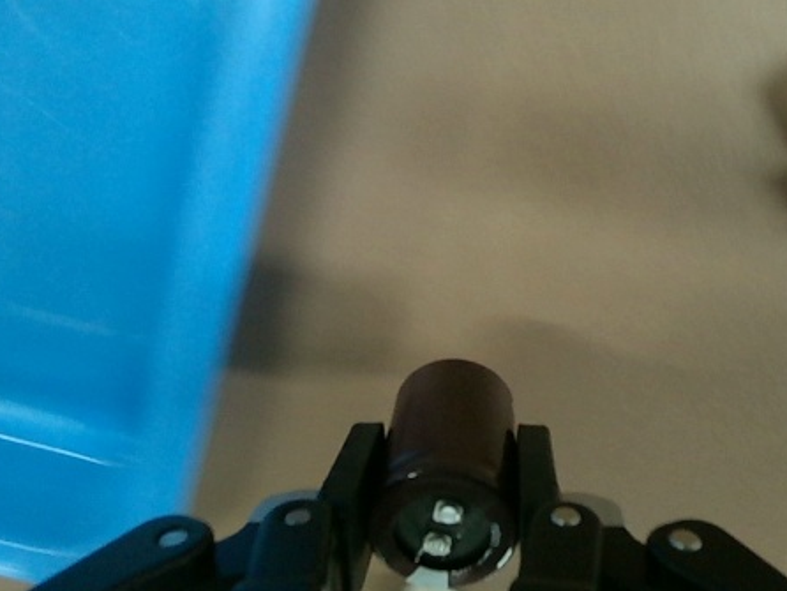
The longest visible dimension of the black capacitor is 5 centimetres.
